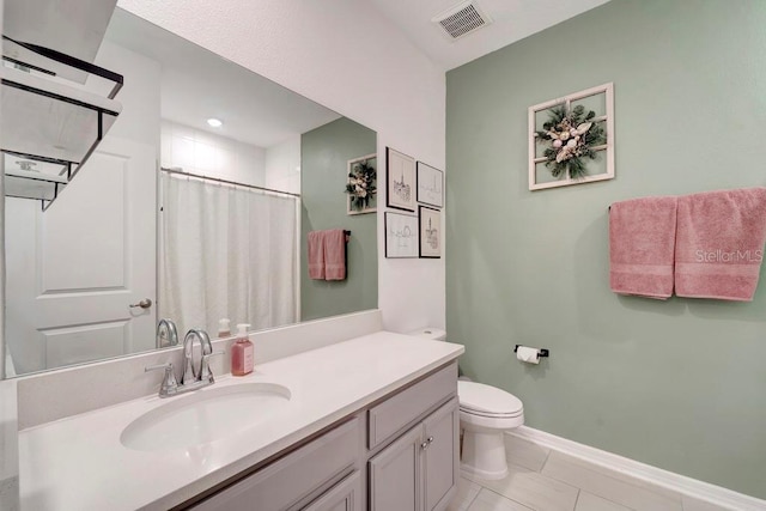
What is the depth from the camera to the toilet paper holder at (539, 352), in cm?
212.1
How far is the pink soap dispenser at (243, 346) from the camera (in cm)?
115.9
